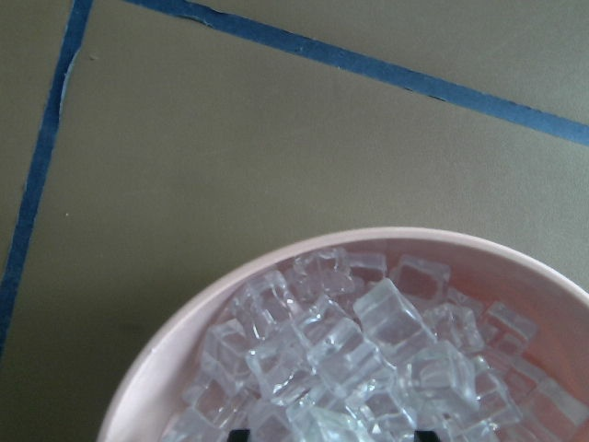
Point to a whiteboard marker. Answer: Can't see any whiteboard marker
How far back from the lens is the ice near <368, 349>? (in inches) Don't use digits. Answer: Seven inches
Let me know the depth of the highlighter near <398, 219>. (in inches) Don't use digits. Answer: Highlighter not found
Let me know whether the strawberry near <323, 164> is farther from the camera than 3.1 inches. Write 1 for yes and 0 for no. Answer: Not found
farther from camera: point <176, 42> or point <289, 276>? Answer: Point <176, 42>
